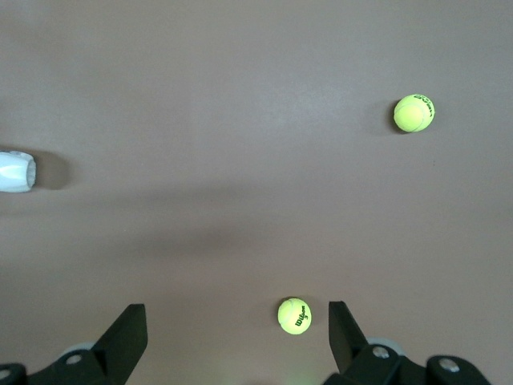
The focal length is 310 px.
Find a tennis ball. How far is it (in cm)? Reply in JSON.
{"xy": [293, 315], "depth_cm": 60.2}
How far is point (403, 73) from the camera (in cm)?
58.0
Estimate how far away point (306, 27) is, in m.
0.566
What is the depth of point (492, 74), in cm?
57.9
